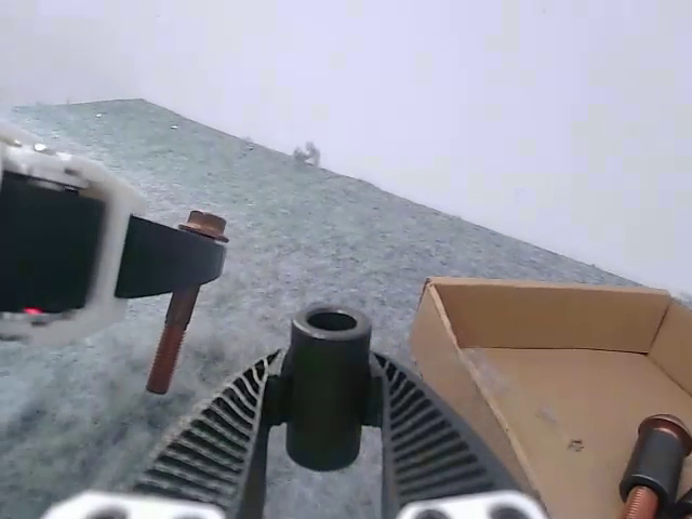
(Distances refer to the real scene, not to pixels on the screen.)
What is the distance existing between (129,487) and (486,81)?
38.6cm

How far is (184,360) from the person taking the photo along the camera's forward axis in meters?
0.220

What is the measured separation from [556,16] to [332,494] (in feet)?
1.137

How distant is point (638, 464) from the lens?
0.608 ft

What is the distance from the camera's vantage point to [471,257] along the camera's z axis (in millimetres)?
363

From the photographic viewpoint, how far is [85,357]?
21.1 centimetres

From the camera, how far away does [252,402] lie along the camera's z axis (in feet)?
0.334

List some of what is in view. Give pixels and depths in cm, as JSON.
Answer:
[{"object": "black sleeve", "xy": [324, 409], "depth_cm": 11.2}, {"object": "copper bolt", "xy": [171, 330], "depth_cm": 17.6}, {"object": "cardboard box", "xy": [541, 316], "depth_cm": 25.3}]

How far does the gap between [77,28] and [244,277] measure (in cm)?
56.3

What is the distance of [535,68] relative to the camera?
1.207ft

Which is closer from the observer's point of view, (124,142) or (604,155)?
(604,155)

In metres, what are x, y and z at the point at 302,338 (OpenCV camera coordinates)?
(-0.012, 0.018, 0.110)

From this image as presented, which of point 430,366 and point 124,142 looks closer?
point 430,366

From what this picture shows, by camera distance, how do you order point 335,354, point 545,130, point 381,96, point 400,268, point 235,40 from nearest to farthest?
point 335,354 < point 400,268 < point 545,130 < point 381,96 < point 235,40

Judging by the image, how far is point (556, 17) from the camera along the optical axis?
0.350 metres

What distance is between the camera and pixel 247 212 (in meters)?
0.371

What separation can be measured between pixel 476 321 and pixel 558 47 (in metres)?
0.232

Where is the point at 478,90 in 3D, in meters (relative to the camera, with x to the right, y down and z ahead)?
(0.098, -0.137, 0.395)
